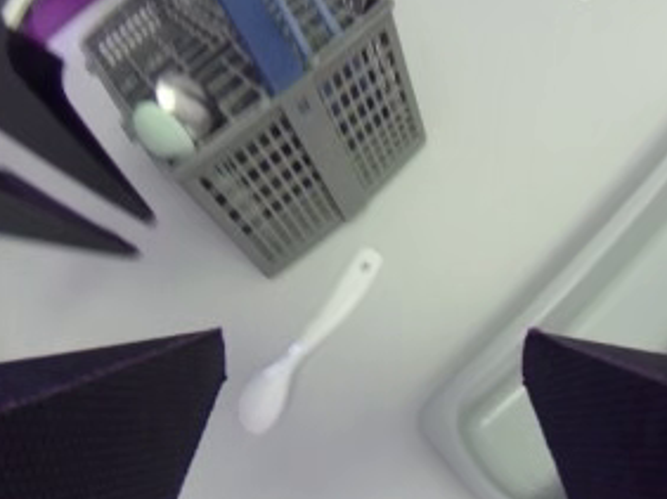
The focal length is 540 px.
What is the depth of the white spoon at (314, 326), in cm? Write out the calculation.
Physical size: about 13.4 cm
Edges: (243, 429), (369, 248)
Apparent size = sqrt((369 - 243)^2 + (429 - 248)^2) = 221 px
Distance from the camera = focal length * physical size / apparent size = 540 * 13.4 / 221 = 32.7 cm
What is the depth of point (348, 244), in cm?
33.8
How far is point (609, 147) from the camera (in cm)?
32.6
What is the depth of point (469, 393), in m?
0.235
